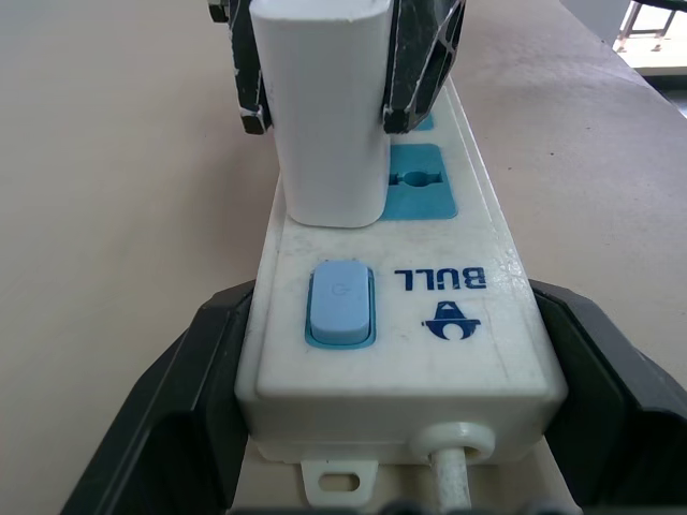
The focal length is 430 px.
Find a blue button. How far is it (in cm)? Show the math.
Position in the image: (339, 294)
Opposite edges: (310, 303), (369, 303)
Size in pixels = 369 - 310 = 59 px
Actual size: about 1.1 cm
Depth = focal length * actual size / size in pixels = 430 * 1.1 / 59 = 8.0 cm
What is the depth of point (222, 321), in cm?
7.7
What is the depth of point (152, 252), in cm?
14.9
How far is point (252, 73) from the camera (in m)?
0.082
